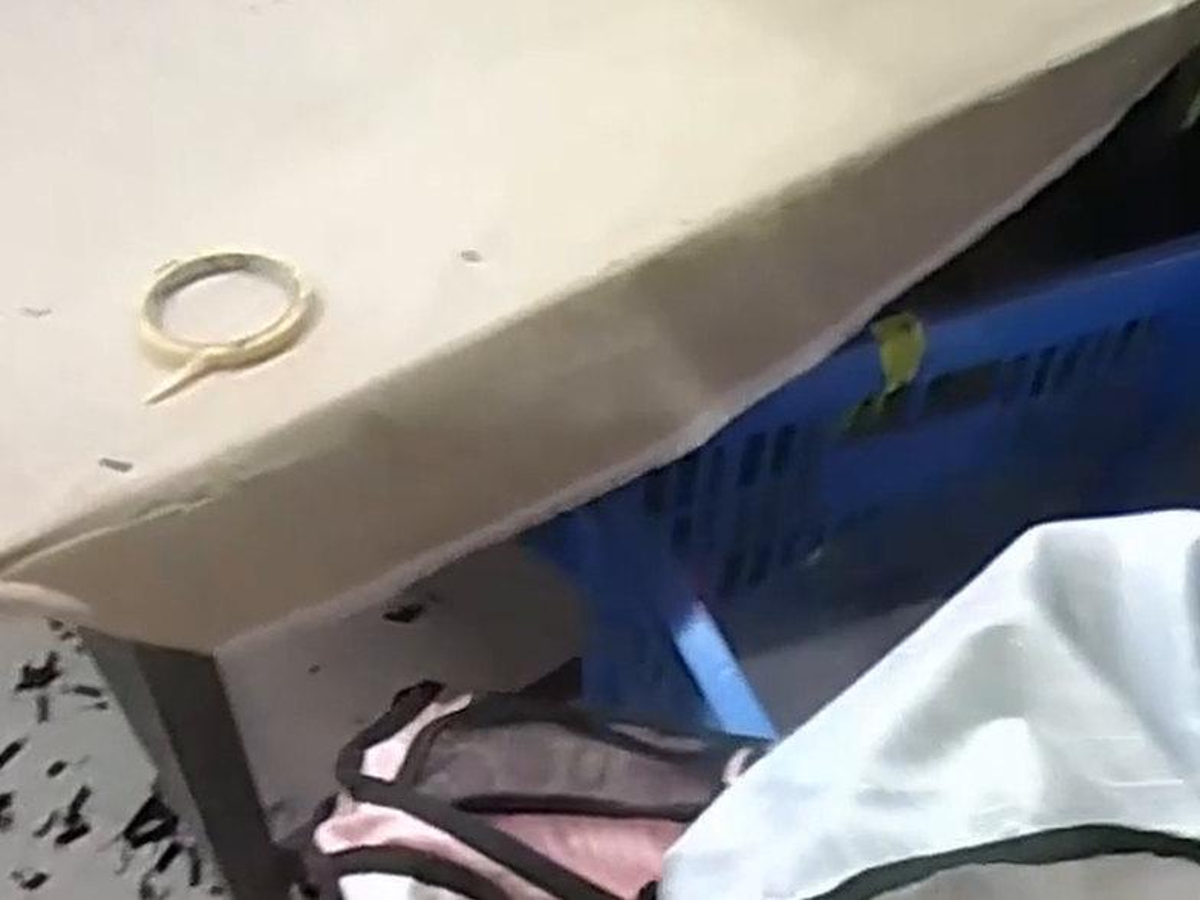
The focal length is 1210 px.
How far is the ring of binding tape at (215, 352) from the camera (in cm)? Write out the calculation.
Opposite edges: (140, 342), (306, 279)
Actual size ≈ 9.3 cm
Size in the image = sqrt((306 - 140)^2 + (342 - 279)^2) = 178 px
Distance = focal length * actual size / size in the image = 1210 * 9.3 / 178 = 63.2 cm
